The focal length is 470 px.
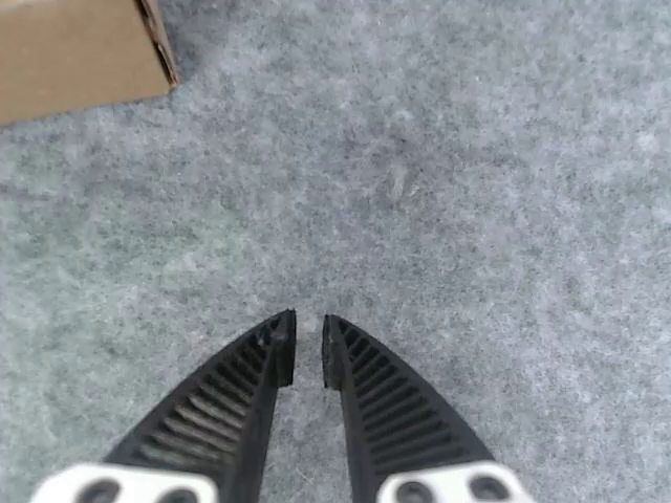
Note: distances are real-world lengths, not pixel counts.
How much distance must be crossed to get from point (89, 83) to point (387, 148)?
10.6 centimetres

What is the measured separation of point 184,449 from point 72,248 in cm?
11.5

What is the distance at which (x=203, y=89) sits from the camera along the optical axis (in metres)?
0.179

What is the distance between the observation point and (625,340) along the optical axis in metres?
0.183

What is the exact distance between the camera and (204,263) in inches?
6.84

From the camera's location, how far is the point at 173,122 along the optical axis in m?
0.176

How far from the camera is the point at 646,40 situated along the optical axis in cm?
18.9

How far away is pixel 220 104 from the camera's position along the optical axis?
0.585ft

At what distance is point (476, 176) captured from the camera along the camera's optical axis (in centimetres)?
18.1

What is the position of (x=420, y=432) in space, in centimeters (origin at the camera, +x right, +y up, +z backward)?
(1.5, -3.5, -9.1)

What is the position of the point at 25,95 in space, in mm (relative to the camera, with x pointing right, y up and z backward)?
(-106, 52, -157)

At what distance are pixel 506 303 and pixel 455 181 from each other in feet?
0.164

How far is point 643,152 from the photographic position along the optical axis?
0.186 m

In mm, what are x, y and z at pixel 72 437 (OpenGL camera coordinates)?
(-94, -64, -165)

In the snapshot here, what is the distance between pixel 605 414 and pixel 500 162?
10.3 cm

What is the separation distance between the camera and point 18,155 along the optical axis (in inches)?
6.68

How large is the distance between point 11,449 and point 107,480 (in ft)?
0.399
